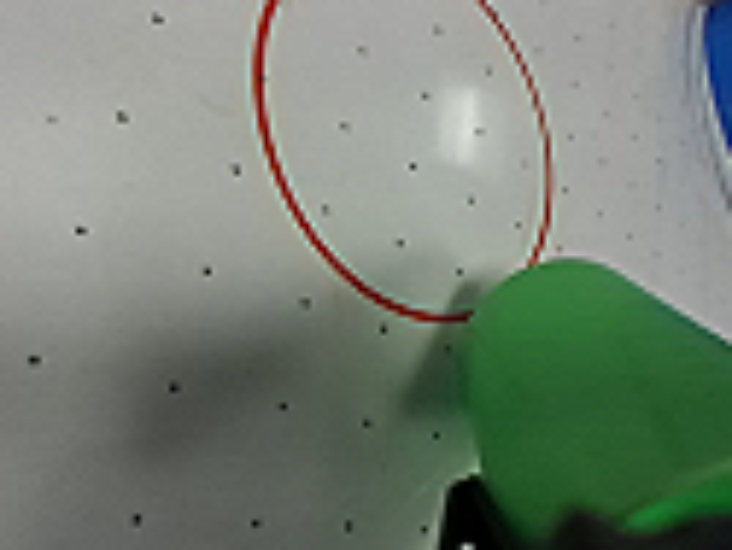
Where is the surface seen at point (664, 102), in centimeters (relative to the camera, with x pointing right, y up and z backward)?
(16.1, 9.3, -27.6)

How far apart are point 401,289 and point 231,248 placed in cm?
5.0

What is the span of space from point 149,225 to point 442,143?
0.309ft

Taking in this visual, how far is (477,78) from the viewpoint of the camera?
0.607ft

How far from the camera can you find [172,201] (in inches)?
4.70

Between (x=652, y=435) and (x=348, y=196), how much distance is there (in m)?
0.097

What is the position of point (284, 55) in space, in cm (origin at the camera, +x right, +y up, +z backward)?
(-2.1, 5.7, -14.0)

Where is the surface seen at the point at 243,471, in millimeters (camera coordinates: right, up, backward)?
(-27, -44, -121)

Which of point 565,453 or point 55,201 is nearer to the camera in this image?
point 565,453

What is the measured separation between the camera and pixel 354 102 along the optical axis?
151 mm

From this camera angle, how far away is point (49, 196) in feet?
0.348

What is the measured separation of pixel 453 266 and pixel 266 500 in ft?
0.281

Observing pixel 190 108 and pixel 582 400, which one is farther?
pixel 190 108

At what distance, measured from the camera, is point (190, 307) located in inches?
4.67

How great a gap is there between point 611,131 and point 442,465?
173mm

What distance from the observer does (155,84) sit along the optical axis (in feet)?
0.394

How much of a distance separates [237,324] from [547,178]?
5.37 inches

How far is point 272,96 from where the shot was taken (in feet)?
0.449

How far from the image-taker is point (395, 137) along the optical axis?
159 mm

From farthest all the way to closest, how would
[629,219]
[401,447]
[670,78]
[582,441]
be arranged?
1. [670,78]
2. [629,219]
3. [401,447]
4. [582,441]

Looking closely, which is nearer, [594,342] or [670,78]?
[594,342]

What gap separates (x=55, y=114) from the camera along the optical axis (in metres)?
0.108

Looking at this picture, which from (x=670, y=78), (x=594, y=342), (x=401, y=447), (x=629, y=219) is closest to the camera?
(x=594, y=342)
